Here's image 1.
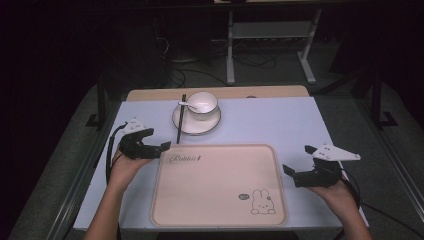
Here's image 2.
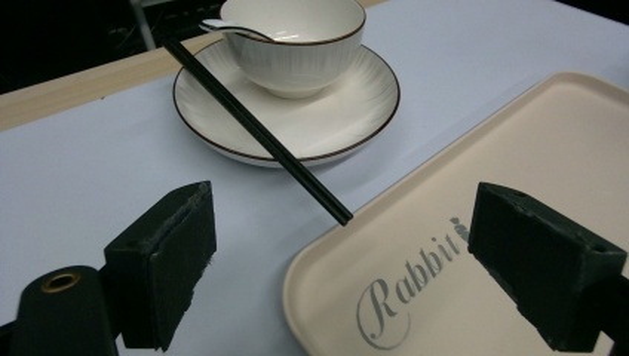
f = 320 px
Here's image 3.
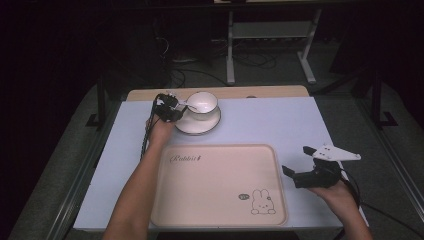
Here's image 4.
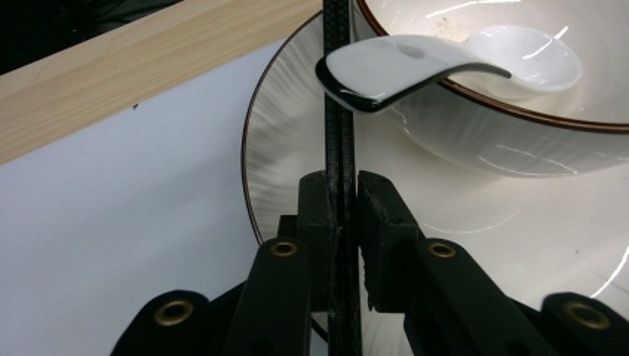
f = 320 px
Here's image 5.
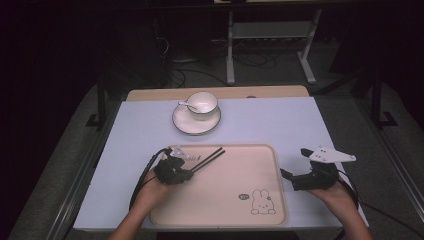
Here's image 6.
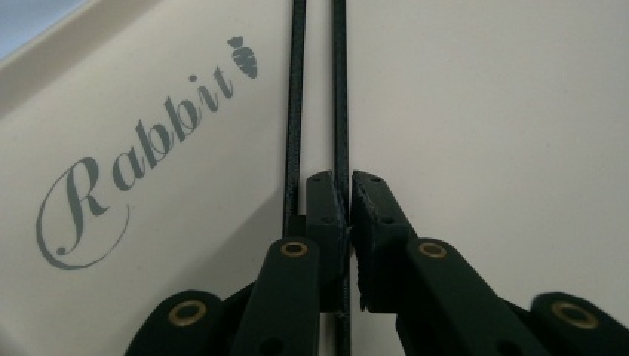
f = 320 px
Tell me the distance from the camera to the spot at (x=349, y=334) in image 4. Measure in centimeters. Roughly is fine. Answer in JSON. {"value_cm": 8}
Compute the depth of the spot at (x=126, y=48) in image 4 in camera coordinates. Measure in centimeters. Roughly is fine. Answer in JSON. {"value_cm": 22}
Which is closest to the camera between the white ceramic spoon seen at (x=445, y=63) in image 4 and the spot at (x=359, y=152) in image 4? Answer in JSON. {"value": "white ceramic spoon seen at (x=445, y=63) in image 4"}
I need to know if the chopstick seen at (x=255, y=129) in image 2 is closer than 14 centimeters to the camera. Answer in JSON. {"value": false}
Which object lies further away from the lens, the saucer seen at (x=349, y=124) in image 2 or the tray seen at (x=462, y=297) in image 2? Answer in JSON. {"value": "saucer"}
